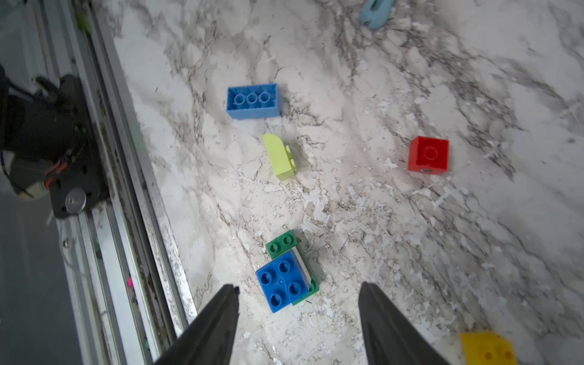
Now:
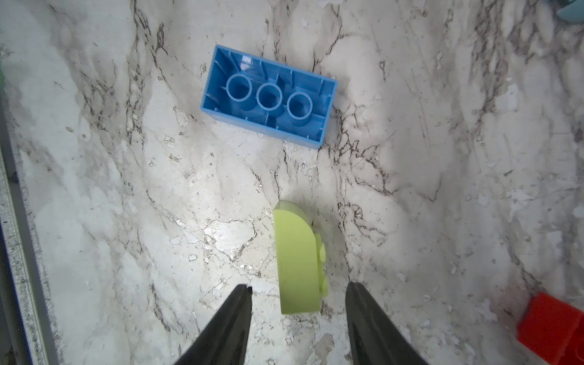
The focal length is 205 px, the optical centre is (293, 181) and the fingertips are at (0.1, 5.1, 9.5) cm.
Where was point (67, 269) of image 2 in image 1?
[177, 209]
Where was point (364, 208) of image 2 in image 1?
[310, 135]
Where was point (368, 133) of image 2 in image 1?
[302, 102]
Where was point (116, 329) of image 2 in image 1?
[203, 233]
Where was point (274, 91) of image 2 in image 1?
[254, 96]
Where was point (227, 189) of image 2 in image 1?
[244, 148]
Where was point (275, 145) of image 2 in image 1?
[261, 122]
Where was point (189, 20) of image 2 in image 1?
[214, 85]
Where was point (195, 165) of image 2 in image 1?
[228, 143]
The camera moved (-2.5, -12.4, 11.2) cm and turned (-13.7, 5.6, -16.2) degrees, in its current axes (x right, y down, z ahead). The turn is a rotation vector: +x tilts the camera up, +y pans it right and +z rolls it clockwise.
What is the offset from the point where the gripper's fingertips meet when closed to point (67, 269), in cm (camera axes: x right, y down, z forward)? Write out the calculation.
Same point in image 1: (177, 209)
Lens distortion: small
Without the rotation = (177, 209) rotated by (13.7, -5.6, 16.2) degrees = (151, 121)
Shift in y = 121 - 269 = -148 px
Pixels from centre = 121 - 181 = -60 px
Depth = (focal length * move down - pixels from centre * move ahead) / shift = (205 * (-12.4) - (-60) * 11.2) / (-148) = (-2542 - (-672)) / (-148) = -1870 / (-148) = 12.6 cm
Right of the camera ≈ -14.0 cm
Down from the camera ≈ 5.1 cm
From the fingertips = (right, down, depth) - fingertips = (-14.0, 5.1, 12.6) - (0.1, 5.1, 9.5) = (-14.1, 0.0, 3.1) cm
If I closed now, would that point be between the fingertips? no
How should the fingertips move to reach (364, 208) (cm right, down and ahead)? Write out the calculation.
Same point in image 1: (310, 135)
Lens distortion: small
Without the rotation = (310, 135) rotated by (13.7, -5.6, 16.2) degrees = (311, 85)
Shift in y = 85 - 208 = -123 px
Pixels from centre = 85 - 181 = -96 px
Depth = (focal length * move down - pixels from centre * move ahead) / shift = (205 * (-12.4) - (-96) * 11.2) / (-123) = (-2542 - (-1075.2)) / (-123) = -1466.8 / (-123) = 11.9 cm
Right of the camera = (x - centre x) * depth / focal length = (364 - 293) * 11.9 / 205 = 4.1 cm
Down from the camera = (y - centre y) * depth / focal length = (208 - 181) * 11.9 / 205 = 1.6 cm
From the fingertips = (right, down, depth) - fingertips = (4.1, 1.6, 11.9) - (0.1, 5.1, 9.5) = (4.0, -3.5, 2.4) cm
If I closed now, would that point be between the fingertips? no
